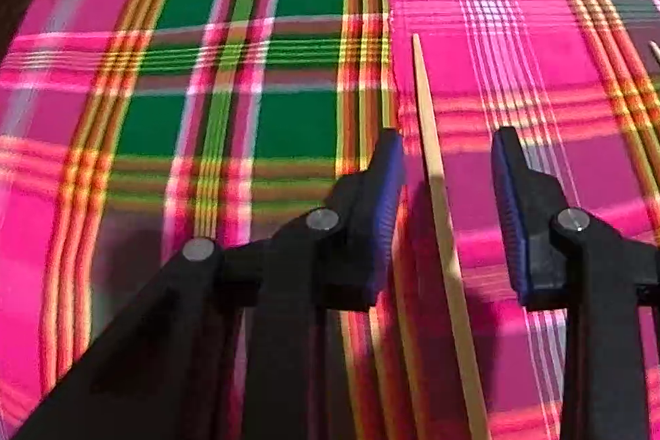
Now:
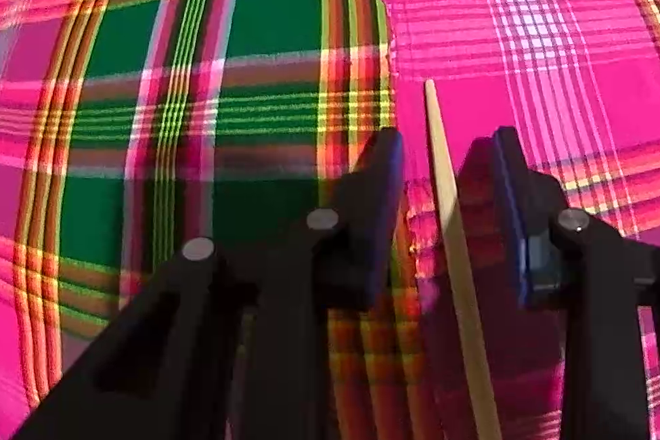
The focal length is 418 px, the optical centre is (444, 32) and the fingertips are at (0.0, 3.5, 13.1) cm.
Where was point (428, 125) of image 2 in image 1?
[414, 61]
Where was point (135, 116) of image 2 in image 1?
[200, 53]
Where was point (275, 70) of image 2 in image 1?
[310, 24]
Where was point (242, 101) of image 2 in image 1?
[285, 43]
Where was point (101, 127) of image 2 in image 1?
[168, 61]
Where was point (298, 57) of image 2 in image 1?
[327, 18]
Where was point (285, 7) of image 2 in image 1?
out of view
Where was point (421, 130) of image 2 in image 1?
[409, 63]
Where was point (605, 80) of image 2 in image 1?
[539, 43]
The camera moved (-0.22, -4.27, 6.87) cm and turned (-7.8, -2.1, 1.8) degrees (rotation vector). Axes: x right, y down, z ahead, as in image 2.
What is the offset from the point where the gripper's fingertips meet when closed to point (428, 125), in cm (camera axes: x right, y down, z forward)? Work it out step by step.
Same point in image 1: (414, 61)
Lens distortion: small
With the camera's turn undone = (414, 61) rotated by (7.8, 2.1, -1.8) degrees = (429, 5)
Disparity in y = 5 - 125 = -120 px
Pixels from centre = 5 - 32 = -27 px
Depth = (focal length * move down - pixels from centre * move ahead) / disparity = (418 * (-4.27) - (-27) * 6.87) / (-120) = (-1784.86 - (-185.49)) / (-120) = -1599.37 / (-120) = 13.3 cm
Right of the camera = (x - centre x) * depth / focal length = (428 - 444) * 13.3 / 418 = -0.5 cm
Down from the camera = (y - centre y) * depth / focal length = (125 - 32) * 13.3 / 418 = 3.0 cm
From the fingertips = (right, down, depth) - fingertips = (-0.5, 3.0, 13.3) - (0.0, 3.5, 13.1) = (-0.5, -0.5, 0.2) cm
Between the fingers? yes
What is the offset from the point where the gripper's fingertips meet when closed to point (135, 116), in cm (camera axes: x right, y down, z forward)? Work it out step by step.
Same point in image 1: (200, 53)
Lens distortion: too large to triangulate
Depth ~ 12.2 cm
Right of the camera ~ -11.6 cm
Down from the camera ~ 3.1 cm
From the fingertips = (right, down, depth) - fingertips = (-11.6, 3.1, 12.2) - (0.0, 3.5, 13.1) = (-11.6, -0.4, -0.9) cm
Between the fingers? no
